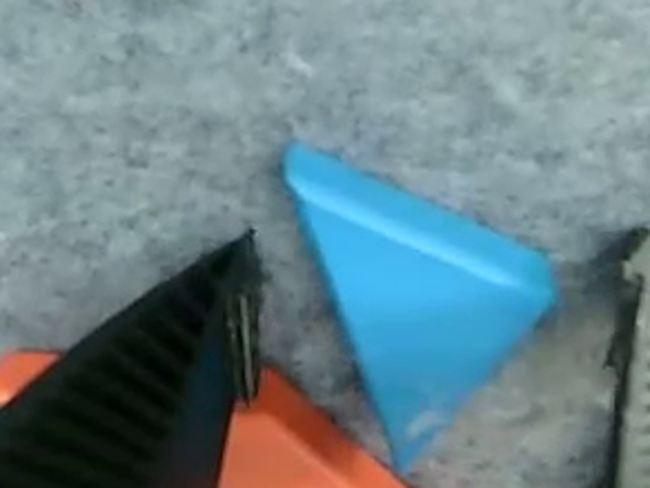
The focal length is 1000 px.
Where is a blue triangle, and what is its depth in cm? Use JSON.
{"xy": [437, 297], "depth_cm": 11.2}
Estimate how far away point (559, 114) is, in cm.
10.8
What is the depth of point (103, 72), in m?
0.107
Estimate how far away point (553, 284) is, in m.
0.114
